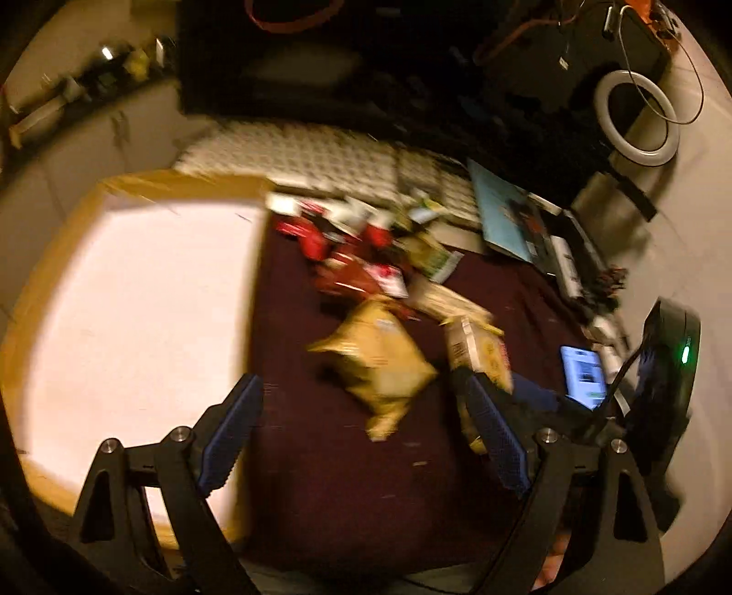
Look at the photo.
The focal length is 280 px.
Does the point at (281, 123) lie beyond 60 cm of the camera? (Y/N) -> N
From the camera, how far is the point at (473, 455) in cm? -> around 17.4 cm
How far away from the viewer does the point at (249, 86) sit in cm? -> around 28.5 cm
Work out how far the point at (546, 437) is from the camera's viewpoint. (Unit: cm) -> around 6.5 cm
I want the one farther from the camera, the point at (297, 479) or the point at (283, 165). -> the point at (283, 165)
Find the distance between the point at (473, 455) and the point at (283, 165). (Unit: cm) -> around 34.5 cm
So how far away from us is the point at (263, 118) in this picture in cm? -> around 32.7 cm
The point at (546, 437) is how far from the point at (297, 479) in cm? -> around 13.9 cm
